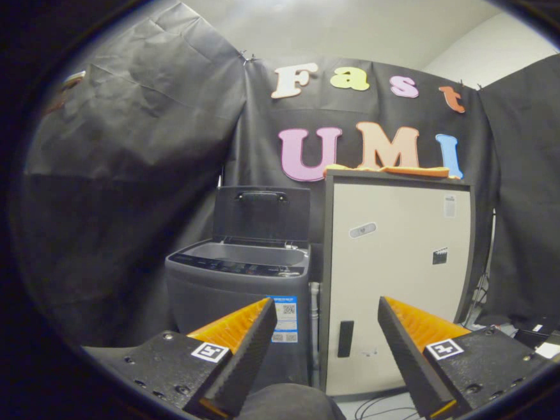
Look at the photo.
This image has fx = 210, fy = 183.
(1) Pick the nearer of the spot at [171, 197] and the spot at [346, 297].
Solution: spot at [346, 297]
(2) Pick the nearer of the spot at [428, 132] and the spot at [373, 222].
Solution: spot at [373, 222]
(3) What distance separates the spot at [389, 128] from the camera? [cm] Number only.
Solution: 85.9
